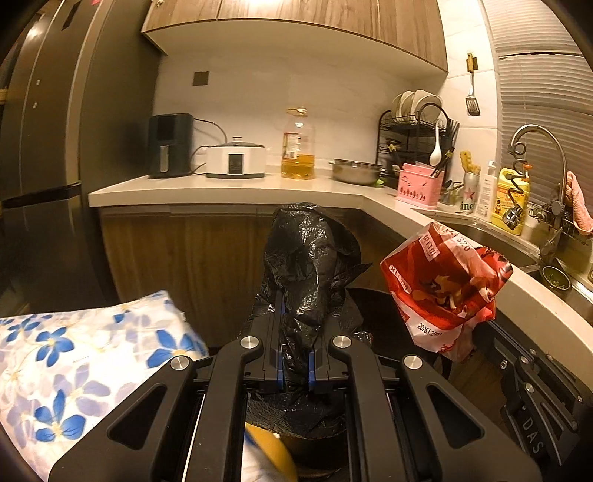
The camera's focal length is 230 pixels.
### What depth would a depth sensor at the camera report for the spot at pixel [405, 257], in cm? Format: JSON
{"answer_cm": 13.9}

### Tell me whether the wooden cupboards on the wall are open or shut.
The wooden wall cupboards are shut.

### Estimate depth: the spot at pixel [235, 126]. In cm, please. Format: JSON
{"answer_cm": 107.9}

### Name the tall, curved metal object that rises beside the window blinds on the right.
It is a kitchen tap.

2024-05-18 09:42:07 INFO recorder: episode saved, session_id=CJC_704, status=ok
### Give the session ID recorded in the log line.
The session ID is CJC_704.

### Give the 3D distance separating the bunched black bin bag @ [310, 260] and the spot at pixel [294, 125]. In cm, please. Format: JSON
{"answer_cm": 100.1}

### Any idea how far the spot at pixel [405, 257] is from the spot at pixel [143, 286], in cm? Format: JSON
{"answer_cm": 91.6}

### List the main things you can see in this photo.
There is a fridge, wooden cabinets, a pale countertop with kitchen items, a dish rack, a sink with a tap, a floral cloth, a black plastic bag, a red packet and black gripper arms.

